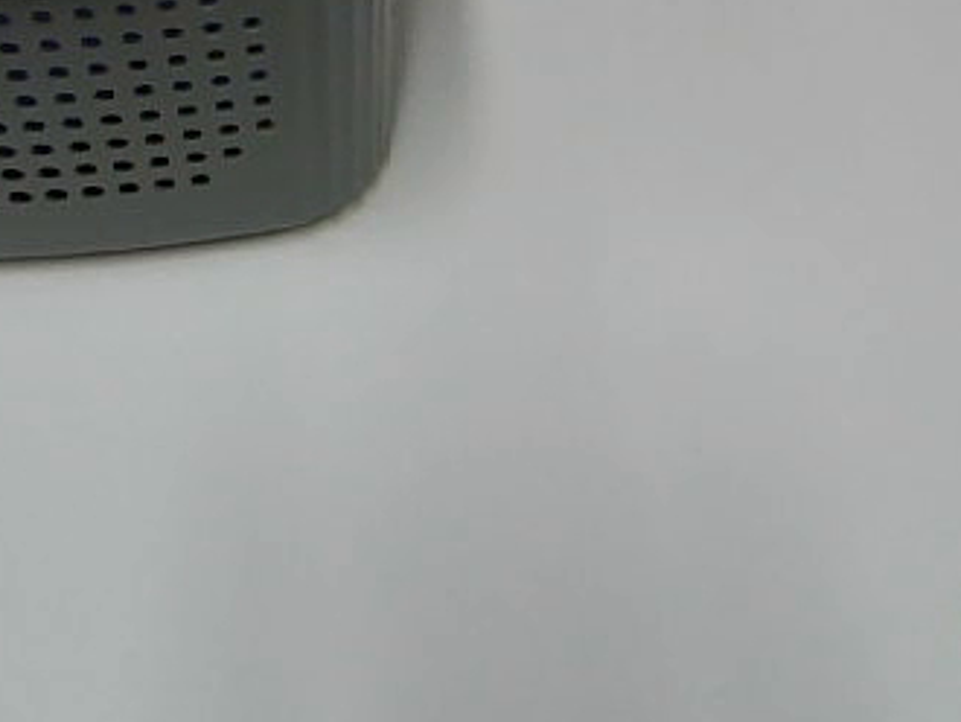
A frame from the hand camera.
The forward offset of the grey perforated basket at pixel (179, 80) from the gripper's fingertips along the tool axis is 26.6 cm.
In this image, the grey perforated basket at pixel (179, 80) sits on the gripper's left.
